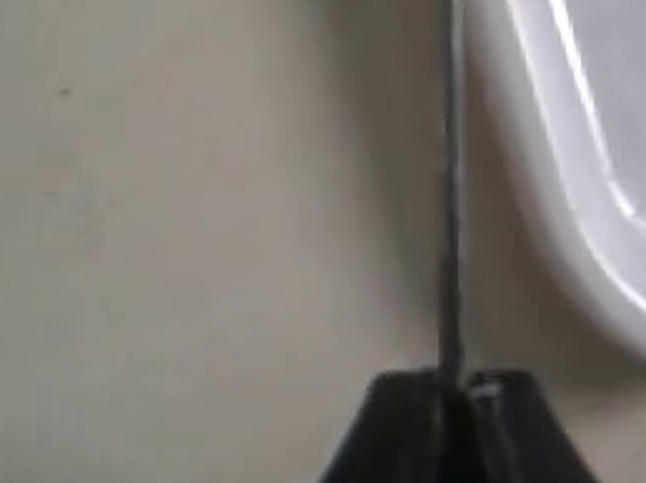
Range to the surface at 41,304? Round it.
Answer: 14 cm.
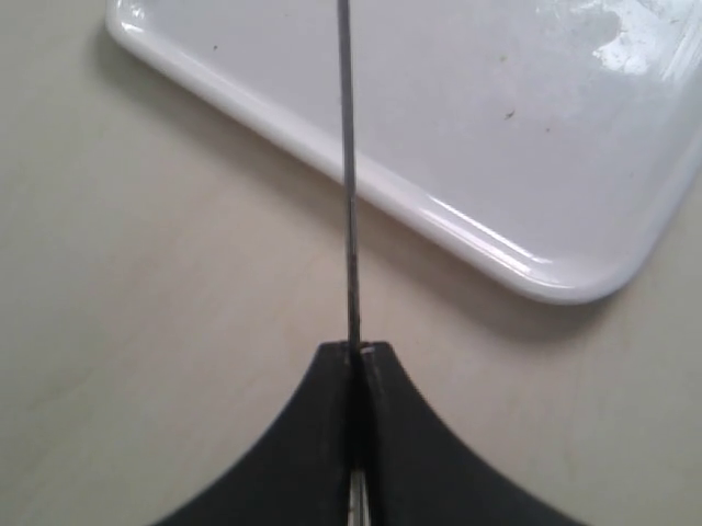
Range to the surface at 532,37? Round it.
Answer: 24 cm.
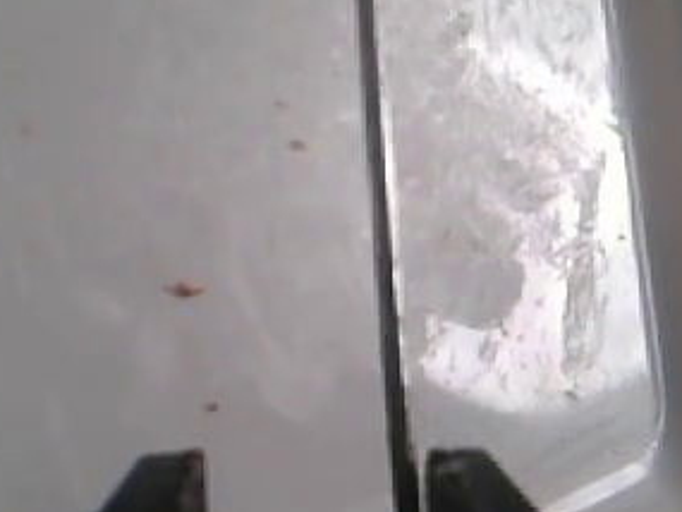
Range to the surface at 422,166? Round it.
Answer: 18 cm.
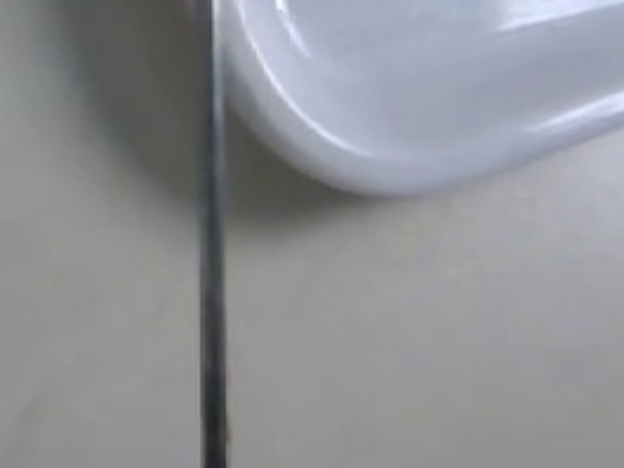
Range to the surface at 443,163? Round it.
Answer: 17 cm.
